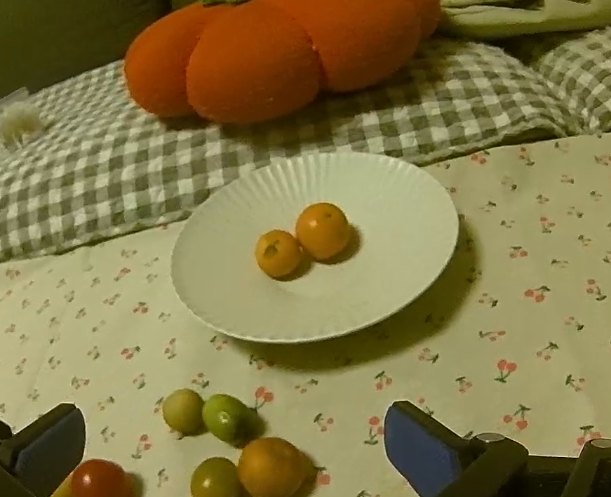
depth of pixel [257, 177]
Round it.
18 in
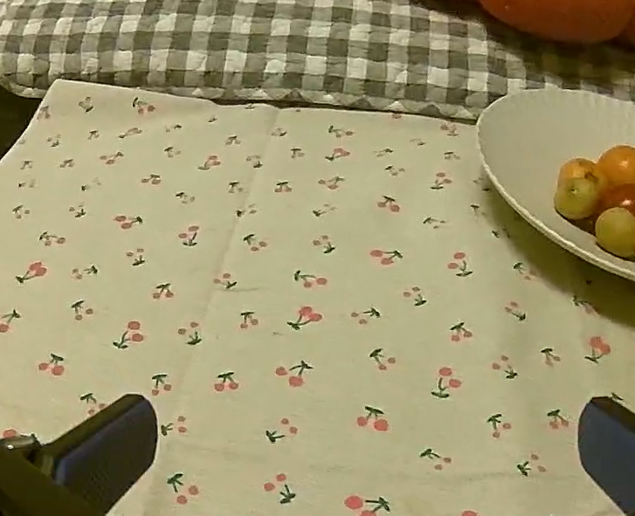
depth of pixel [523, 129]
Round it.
16 in
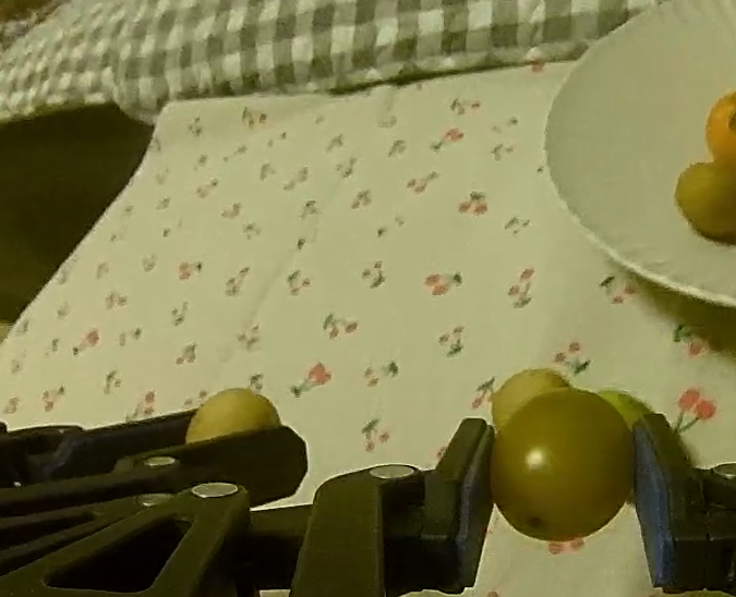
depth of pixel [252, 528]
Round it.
4 in
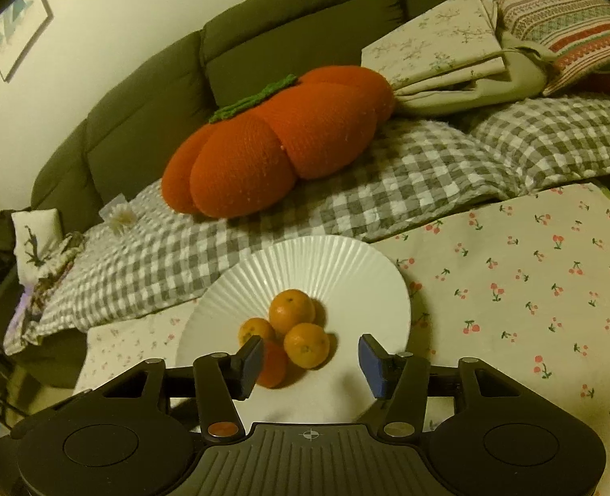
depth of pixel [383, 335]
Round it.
8 in
